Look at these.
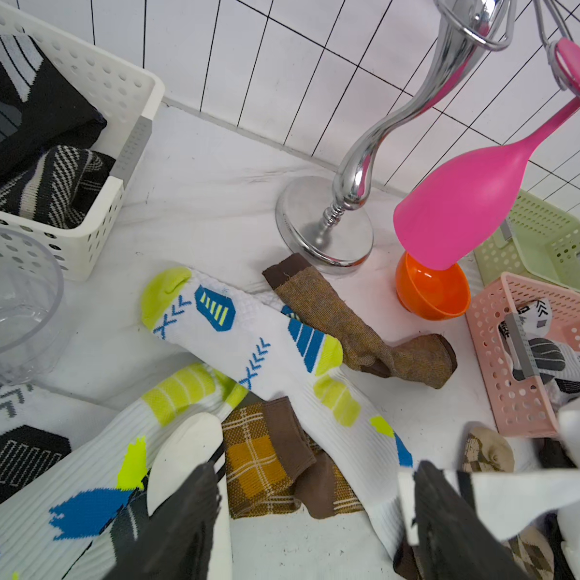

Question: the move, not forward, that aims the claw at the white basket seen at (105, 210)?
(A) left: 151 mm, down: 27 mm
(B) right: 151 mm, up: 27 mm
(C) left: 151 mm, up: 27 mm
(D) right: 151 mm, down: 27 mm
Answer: (C)

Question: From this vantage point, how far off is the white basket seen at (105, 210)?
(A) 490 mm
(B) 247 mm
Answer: (B)

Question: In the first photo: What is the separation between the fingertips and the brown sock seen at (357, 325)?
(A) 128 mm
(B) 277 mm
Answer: (B)

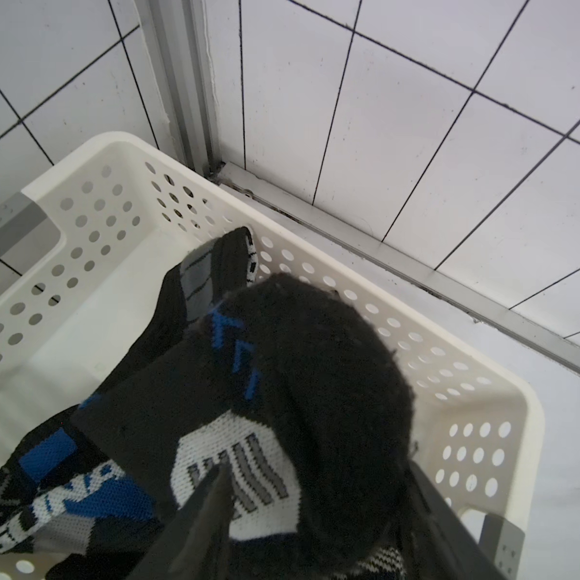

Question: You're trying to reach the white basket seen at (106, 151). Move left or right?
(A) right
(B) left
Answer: (B)

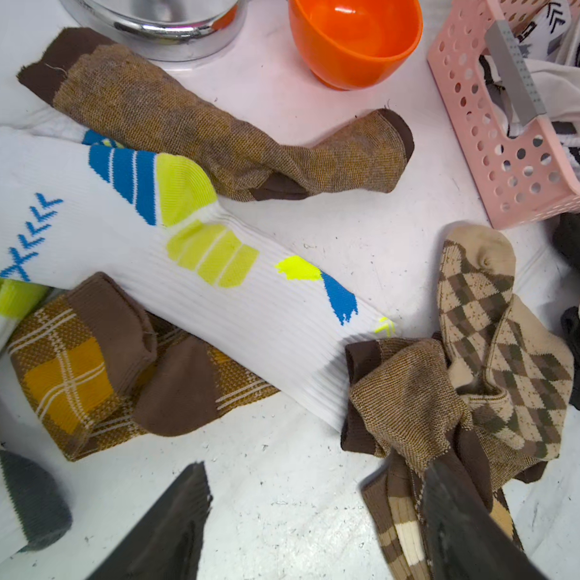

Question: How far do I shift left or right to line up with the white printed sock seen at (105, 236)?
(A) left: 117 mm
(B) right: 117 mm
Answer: (A)

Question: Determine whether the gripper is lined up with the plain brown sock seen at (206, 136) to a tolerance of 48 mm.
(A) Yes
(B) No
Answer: (B)

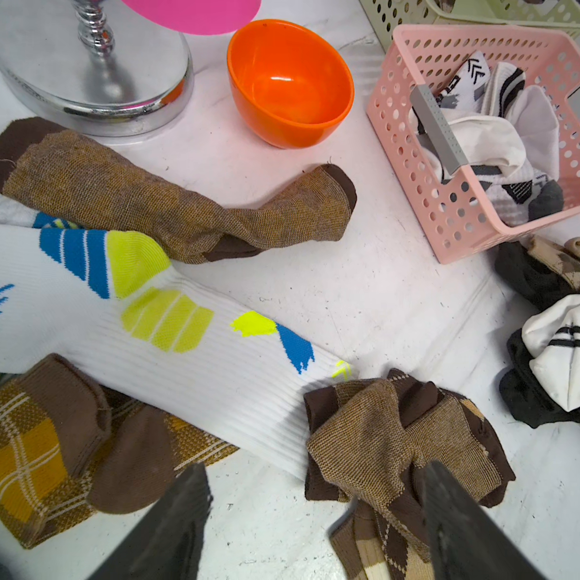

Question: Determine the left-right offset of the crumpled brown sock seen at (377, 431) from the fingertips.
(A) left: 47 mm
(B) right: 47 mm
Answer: (B)

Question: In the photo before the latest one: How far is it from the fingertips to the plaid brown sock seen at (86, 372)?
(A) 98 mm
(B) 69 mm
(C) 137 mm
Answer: (C)

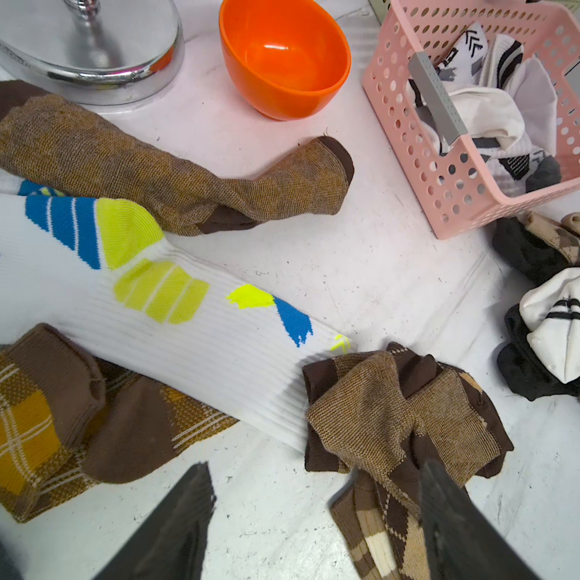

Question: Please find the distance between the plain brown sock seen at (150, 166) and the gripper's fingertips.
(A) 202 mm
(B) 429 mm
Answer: (A)

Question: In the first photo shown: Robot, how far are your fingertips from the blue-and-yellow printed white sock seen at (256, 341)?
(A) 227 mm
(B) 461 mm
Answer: (A)

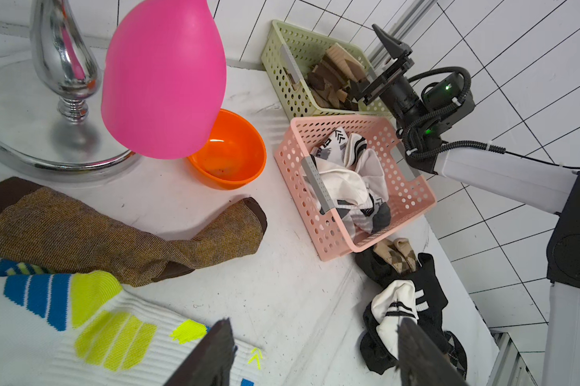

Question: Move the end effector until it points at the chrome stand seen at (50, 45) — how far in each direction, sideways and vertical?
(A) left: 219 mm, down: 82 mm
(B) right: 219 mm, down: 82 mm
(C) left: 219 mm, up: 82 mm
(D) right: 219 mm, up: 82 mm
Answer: (C)

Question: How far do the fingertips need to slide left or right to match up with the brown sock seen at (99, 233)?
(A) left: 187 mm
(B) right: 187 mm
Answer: (A)

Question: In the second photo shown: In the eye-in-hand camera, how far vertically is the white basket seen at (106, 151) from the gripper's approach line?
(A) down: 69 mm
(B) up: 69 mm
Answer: (B)

